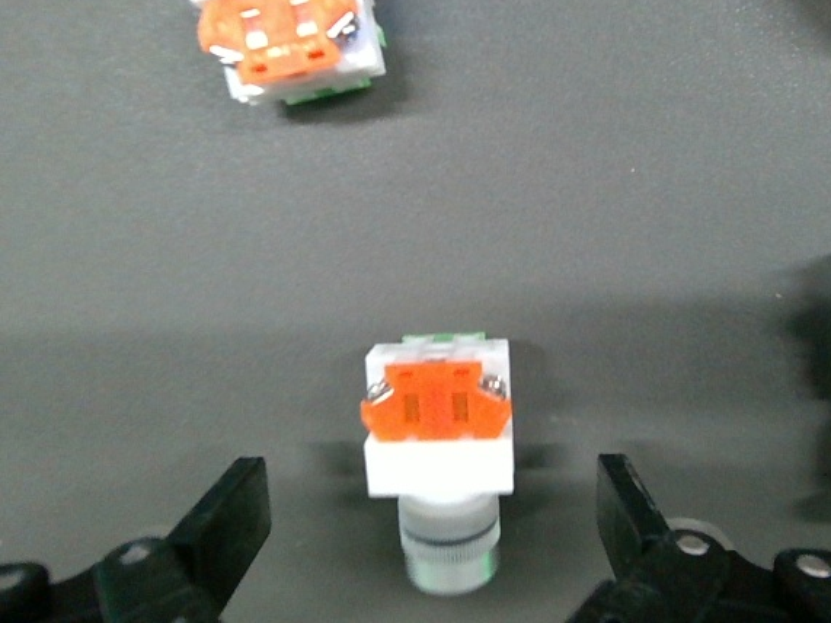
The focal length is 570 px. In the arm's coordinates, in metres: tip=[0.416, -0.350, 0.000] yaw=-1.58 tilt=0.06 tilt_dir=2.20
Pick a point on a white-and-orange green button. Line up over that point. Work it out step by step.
White-and-orange green button: at (435, 456)
Going straight down, the gripper lands at: (434, 493)
Error right in the picture ~ 0.003 m
Error up in the picture ~ 0.021 m
Picture right, in the arm's axes = (cos(yaw), sin(yaw)) = (cos(-1.58), sin(-1.58)) = (-0.009, -1.000)
Picture up, in the arm's axes = (-sin(yaw), cos(yaw)) = (1.000, -0.009)
Move = error right * picture right + error up * picture up = 0.003 * (-0.009, -1.000) + 0.021 * (1.000, -0.009) = (0.021, -0.003) m
New position = tip + move = (0.416, -0.350) + (0.021, -0.003) = (0.437, -0.353) m
Distance to move = sqrt(0.021**2 + (-0.003)**2) = 0.021 m
Lined up already (within 0.02 m)? 0.021 >= 0.02, so no
